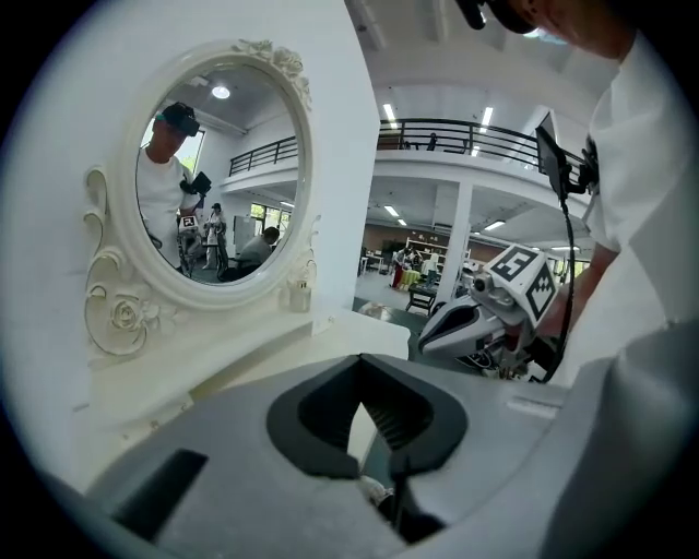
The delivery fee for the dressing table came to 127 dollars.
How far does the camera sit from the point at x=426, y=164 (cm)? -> 231
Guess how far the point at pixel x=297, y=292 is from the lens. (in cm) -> 51
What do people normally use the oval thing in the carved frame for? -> Looking at their reflection
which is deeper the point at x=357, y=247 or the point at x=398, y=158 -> point at x=398, y=158
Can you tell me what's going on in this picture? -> A fisheye view from a gripper shows an ornate dressing table with an oval mirror, next to a person holding another gripper device in a large open workspace with a balcony.
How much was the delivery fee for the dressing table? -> 127 dollars
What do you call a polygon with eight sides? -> A polygon with eight sides is called an octagon.
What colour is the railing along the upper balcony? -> Black
